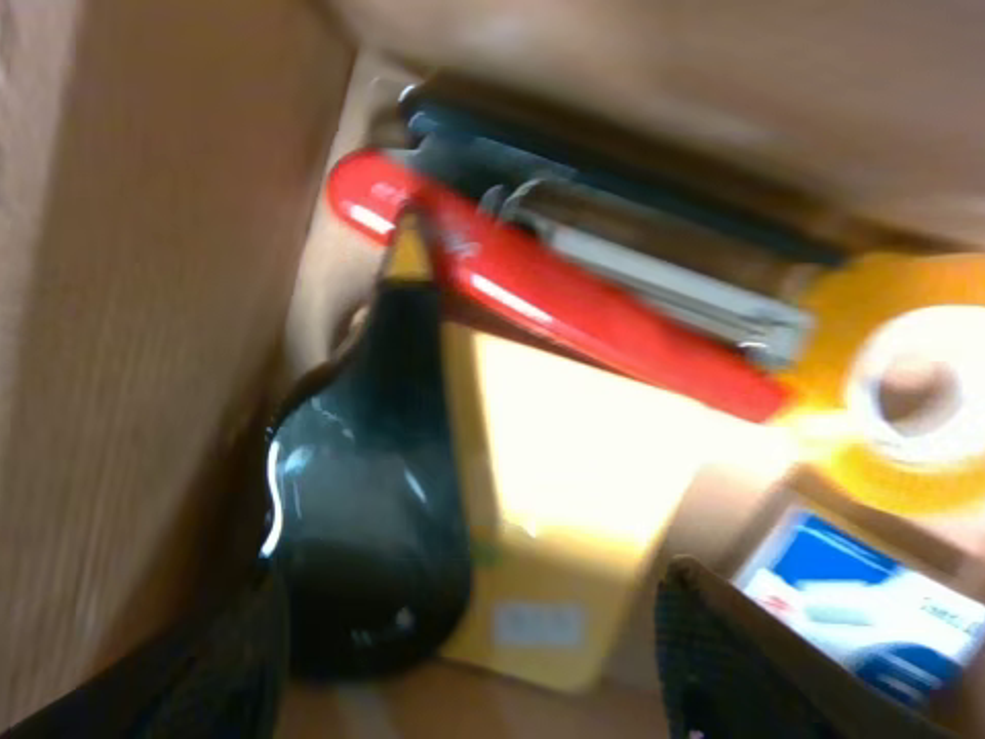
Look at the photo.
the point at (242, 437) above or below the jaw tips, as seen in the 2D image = above
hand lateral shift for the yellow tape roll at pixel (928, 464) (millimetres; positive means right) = 101
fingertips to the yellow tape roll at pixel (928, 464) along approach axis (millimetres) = 50
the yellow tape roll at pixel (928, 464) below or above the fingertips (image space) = above
